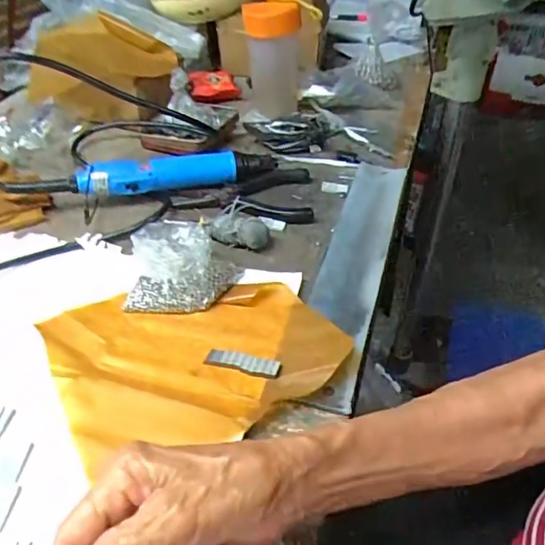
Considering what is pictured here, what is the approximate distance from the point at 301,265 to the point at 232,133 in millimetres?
295

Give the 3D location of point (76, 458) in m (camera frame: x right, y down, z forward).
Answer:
(-0.122, 0.116, 0.325)

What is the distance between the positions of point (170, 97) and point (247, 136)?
0.370 feet

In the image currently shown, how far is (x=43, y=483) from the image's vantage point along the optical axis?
0.32 meters

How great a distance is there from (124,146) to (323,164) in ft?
0.90

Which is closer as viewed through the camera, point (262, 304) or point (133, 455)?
point (133, 455)

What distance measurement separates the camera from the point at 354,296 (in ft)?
1.41

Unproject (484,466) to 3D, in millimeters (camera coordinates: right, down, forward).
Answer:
(122, 112, 302)

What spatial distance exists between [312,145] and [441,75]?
0.23 metres

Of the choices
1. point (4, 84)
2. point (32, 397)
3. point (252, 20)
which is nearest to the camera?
point (32, 397)

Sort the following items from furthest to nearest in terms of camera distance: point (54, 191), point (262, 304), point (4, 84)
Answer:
1. point (4, 84)
2. point (54, 191)
3. point (262, 304)

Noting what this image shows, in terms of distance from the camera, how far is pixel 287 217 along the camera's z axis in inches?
20.82

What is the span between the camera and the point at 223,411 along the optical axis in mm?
347

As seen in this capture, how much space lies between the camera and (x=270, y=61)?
74.9 centimetres

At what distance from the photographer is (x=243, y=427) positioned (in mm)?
331

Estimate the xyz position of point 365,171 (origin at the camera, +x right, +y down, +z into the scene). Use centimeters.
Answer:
(10.6, -11.5, 59.7)

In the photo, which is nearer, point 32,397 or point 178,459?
point 178,459

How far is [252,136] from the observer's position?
27.30 inches

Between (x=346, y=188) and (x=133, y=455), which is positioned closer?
(x=133, y=455)

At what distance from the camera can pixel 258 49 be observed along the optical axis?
73.1 cm

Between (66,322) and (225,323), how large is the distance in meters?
0.13

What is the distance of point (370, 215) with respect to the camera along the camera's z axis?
0.53 metres

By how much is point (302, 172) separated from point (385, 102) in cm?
23.5
